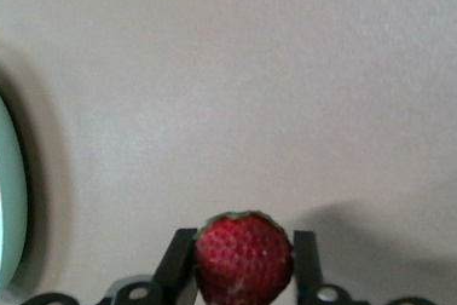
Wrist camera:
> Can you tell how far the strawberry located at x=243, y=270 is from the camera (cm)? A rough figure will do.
13 centimeters.
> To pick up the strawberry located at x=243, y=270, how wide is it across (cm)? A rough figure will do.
3 centimeters.
